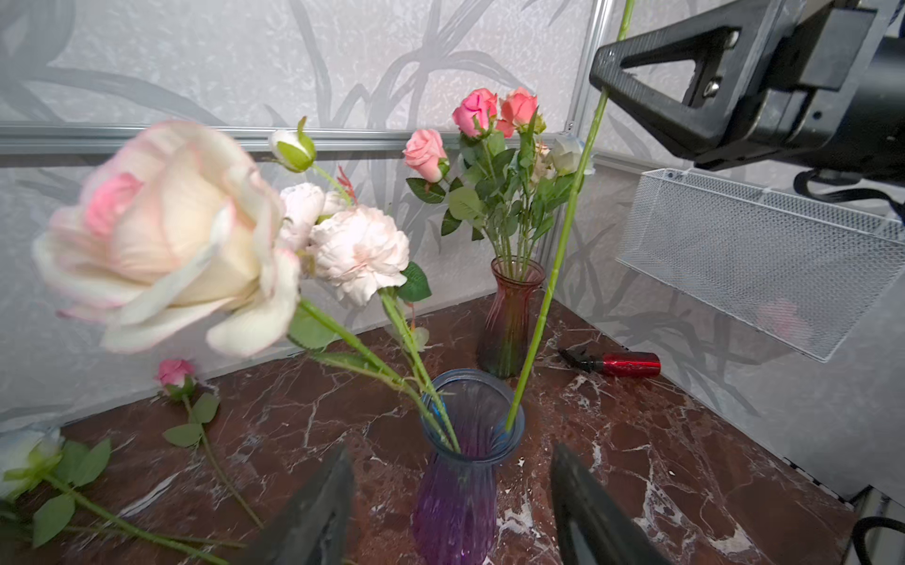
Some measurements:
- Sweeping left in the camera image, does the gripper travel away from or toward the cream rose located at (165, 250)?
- Toward
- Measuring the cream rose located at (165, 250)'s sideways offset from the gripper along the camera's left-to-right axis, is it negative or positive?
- Negative
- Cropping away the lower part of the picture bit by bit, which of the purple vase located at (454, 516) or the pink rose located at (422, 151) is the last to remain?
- The pink rose
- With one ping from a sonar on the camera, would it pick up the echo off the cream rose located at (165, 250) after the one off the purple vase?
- No
